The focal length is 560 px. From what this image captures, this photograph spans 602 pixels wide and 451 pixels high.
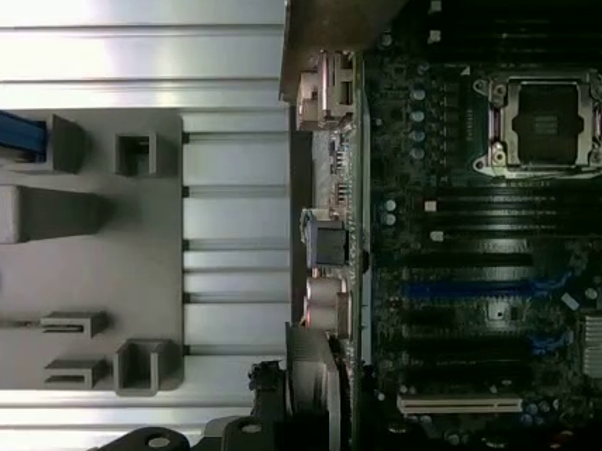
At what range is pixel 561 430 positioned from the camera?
401mm

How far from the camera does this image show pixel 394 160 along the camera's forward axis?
15.53 inches

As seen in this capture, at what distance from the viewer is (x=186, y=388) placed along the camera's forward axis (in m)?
0.42

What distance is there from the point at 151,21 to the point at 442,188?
244 millimetres

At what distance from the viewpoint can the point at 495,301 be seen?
0.40m

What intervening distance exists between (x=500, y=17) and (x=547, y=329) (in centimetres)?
22.5

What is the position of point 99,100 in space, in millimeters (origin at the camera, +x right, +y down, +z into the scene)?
(-150, -93, 406)

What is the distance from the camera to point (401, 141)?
394 millimetres

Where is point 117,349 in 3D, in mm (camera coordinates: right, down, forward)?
(-137, 92, 407)

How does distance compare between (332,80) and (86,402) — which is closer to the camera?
(332,80)

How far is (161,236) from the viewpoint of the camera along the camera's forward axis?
40.6cm

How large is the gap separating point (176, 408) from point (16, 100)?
261mm

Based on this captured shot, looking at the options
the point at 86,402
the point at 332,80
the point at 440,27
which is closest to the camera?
the point at 332,80

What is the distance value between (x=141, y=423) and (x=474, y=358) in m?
0.25

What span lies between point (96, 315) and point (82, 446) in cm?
10.8

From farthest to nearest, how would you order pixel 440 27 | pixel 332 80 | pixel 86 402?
pixel 86 402 > pixel 440 27 > pixel 332 80

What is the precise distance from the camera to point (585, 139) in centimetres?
39.4

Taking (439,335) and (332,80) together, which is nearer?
(332,80)

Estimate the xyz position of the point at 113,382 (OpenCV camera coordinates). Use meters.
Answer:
(-0.138, 0.116, 0.401)

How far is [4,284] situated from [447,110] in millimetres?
346

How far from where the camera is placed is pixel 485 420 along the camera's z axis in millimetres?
400

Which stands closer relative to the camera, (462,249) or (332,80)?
(332,80)

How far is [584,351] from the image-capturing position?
40.0 centimetres
